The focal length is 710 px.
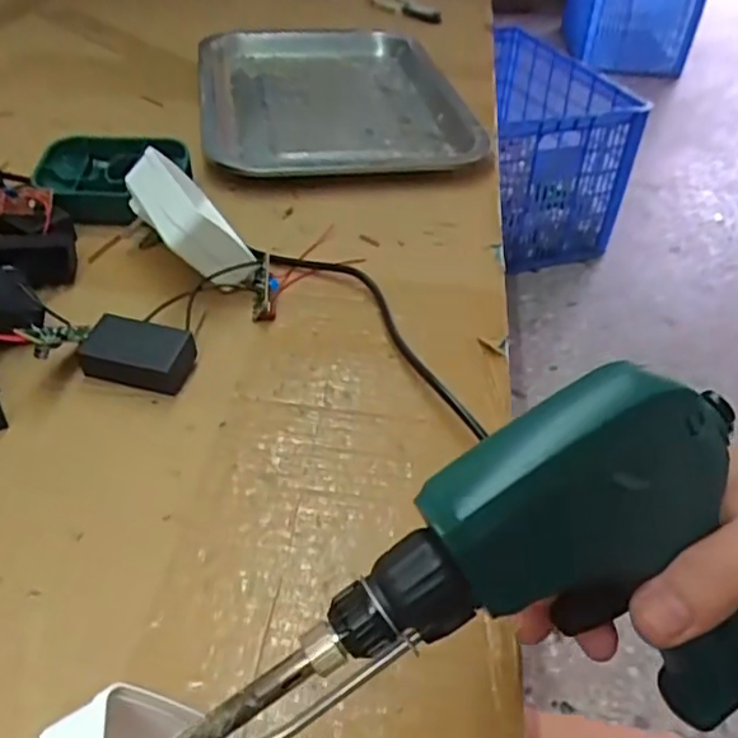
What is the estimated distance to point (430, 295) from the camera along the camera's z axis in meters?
0.408

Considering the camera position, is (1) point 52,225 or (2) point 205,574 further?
(1) point 52,225

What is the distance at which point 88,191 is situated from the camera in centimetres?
45.1

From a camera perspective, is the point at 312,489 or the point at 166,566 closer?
the point at 166,566

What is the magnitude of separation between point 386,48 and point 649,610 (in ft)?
2.148

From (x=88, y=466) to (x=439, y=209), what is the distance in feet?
0.930

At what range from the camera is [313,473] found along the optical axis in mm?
306

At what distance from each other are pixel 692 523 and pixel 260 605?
150mm

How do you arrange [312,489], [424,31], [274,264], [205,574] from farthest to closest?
[424,31] → [274,264] → [312,489] → [205,574]

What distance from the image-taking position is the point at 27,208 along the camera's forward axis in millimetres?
420

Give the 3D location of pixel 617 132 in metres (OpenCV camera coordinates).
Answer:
(0.669, -0.635, 1.917)

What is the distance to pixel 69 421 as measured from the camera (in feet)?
1.076

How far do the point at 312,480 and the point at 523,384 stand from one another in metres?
1.367

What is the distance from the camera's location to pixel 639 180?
89.36 inches

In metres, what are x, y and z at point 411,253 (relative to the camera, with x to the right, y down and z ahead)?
(0.027, -0.072, 0.443)

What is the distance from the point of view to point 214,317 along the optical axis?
0.387 meters

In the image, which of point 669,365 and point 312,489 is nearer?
point 312,489

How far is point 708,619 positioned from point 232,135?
47.8 cm

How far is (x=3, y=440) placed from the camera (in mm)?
317

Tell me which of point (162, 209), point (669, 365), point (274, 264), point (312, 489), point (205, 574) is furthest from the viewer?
point (669, 365)

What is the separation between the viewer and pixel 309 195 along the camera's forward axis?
1.595 ft

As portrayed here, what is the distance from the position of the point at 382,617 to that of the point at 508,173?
187.9 cm

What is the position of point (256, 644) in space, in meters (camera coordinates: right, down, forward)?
(-0.039, 0.096, 0.249)
